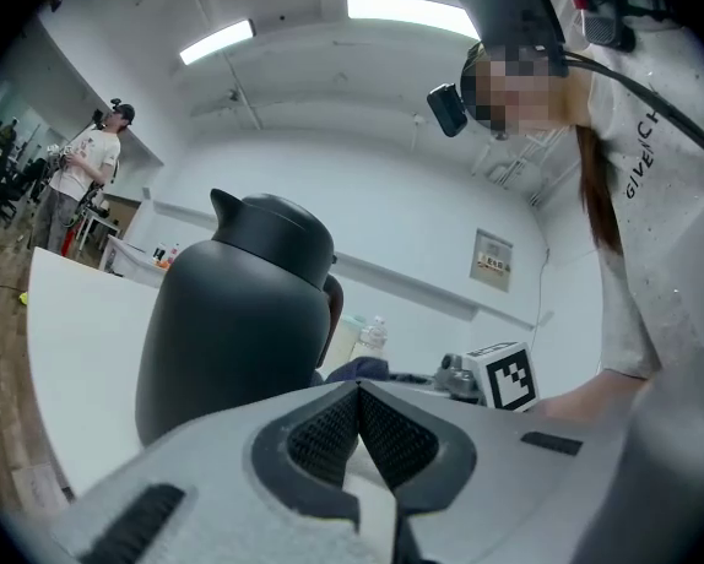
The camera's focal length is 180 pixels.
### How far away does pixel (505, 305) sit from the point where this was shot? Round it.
roughly 60 inches

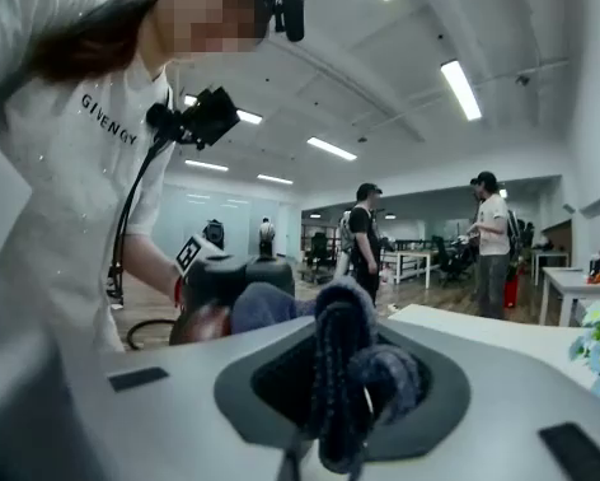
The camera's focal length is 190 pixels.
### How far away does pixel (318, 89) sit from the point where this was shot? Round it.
roughly 113 inches

